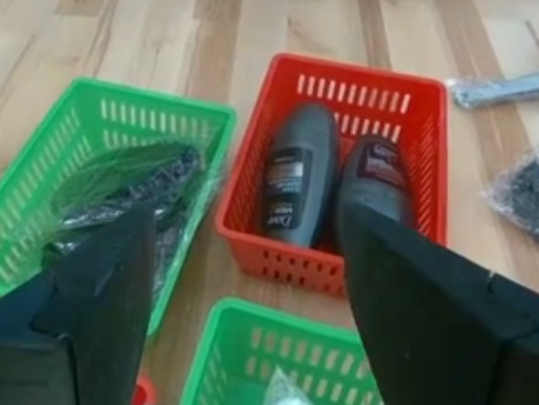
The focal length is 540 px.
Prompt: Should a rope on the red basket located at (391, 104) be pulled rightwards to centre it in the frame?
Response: no

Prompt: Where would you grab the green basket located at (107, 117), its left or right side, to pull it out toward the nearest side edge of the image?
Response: left

